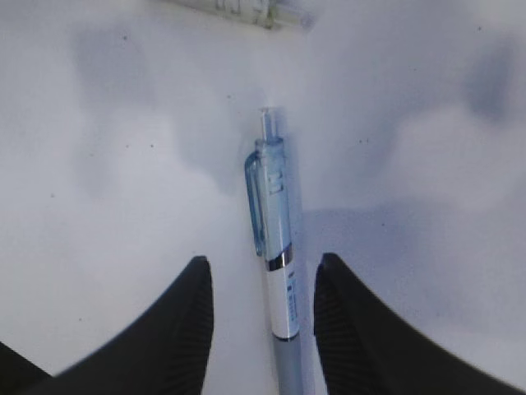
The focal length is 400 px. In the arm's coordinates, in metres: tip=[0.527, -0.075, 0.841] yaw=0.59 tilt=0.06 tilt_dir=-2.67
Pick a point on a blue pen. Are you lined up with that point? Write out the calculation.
Blue pen: at (274, 252)
Spot straight below the gripper: (264, 211)
Offset right in the picture ≈ 0.004 m
Offset up in the picture ≈ -0.017 m
Picture right, in the arm's axes = (cos(yaw), sin(yaw)) = (cos(0.59), sin(0.59)) = (0.831, 0.556)
Picture up, in the arm's axes = (-sin(yaw), cos(yaw)) = (-0.556, 0.831)
Move = offset right * picture right + offset up * picture up = 0.004 * (0.831, 0.556) + (-0.017) * (-0.556, 0.831) = (0.013, -0.012) m
Goal = tip + move = (0.527, -0.075) + (0.013, -0.012) = (0.540, -0.087) m
Length of the move = sqrt(0.013^2 + (-0.012)^2) = 0.018 m
Lined up (within 0.02 m)? 0.018 < 0.02, so yes
